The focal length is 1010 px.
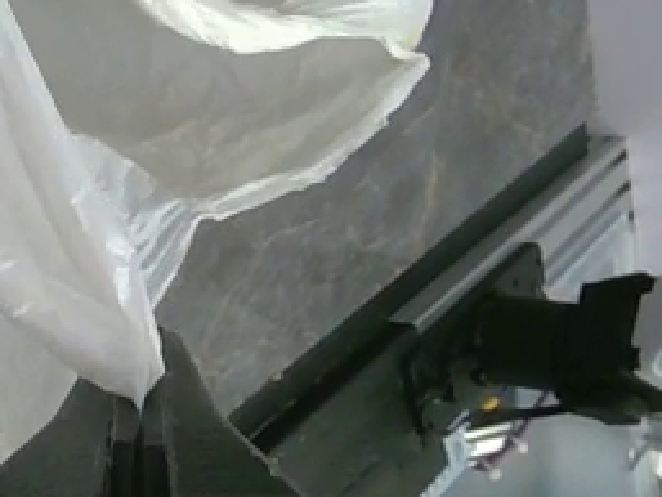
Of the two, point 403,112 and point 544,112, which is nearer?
point 403,112

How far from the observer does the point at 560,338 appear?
692 mm

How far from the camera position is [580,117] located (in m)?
0.887

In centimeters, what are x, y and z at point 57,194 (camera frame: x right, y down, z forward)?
(-3.5, -0.7, 12.7)

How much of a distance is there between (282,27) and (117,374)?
148 millimetres

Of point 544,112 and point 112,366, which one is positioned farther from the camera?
point 544,112

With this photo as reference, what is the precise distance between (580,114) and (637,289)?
0.270 m

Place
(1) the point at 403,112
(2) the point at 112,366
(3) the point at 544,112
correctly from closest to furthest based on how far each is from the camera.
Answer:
(2) the point at 112,366, (1) the point at 403,112, (3) the point at 544,112

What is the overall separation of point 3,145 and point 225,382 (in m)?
0.410

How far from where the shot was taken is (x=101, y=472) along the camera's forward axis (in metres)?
0.092

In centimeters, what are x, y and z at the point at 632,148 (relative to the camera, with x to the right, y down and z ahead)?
(26.5, -9.1, 96.2)

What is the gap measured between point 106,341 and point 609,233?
2.837 feet

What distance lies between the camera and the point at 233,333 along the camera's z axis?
0.531m

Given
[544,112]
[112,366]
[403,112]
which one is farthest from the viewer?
[544,112]

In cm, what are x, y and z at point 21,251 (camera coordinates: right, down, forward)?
(-4.0, 0.0, 12.6)

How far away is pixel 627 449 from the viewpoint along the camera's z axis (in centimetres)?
101.6

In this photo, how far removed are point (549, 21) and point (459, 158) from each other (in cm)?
17.9

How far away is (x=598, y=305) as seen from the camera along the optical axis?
26.74 inches

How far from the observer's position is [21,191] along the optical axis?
127 mm

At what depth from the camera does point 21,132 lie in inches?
4.98

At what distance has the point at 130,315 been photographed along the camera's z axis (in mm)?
128

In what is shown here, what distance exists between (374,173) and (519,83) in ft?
0.680

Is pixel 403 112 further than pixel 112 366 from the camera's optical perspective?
Yes
